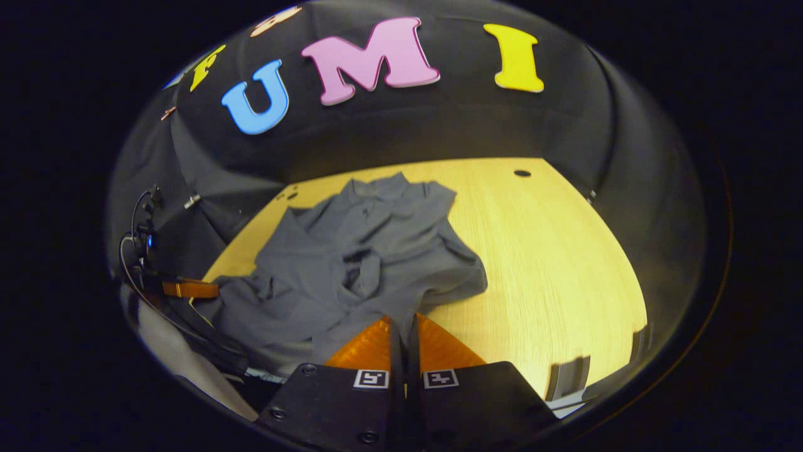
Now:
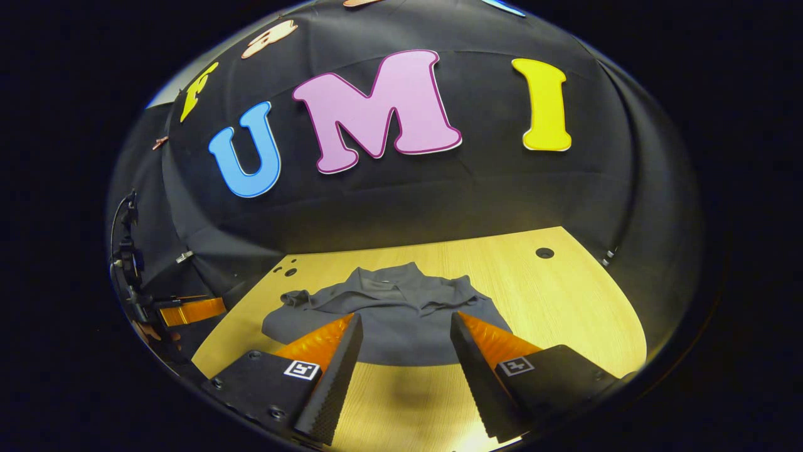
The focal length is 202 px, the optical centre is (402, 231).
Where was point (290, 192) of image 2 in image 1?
[295, 123]
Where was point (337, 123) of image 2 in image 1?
[338, 68]
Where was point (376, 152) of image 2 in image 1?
[370, 86]
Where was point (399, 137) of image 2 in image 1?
[388, 75]
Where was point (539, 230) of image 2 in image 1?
[520, 158]
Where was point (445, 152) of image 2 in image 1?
[427, 86]
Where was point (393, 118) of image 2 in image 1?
[383, 63]
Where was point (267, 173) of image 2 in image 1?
[276, 110]
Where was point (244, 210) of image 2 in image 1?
[252, 146]
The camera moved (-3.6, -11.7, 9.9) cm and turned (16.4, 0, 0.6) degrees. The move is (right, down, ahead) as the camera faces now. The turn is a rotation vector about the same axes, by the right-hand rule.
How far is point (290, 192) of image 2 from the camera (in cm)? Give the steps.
Match in image 1: (295, 123)
Lens distortion: too large to triangulate
Estimated depth: about 53.5 cm
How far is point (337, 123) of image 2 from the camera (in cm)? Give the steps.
Match in image 1: (338, 68)
Lens distortion: too large to triangulate
Estimated depth: about 40.6 cm
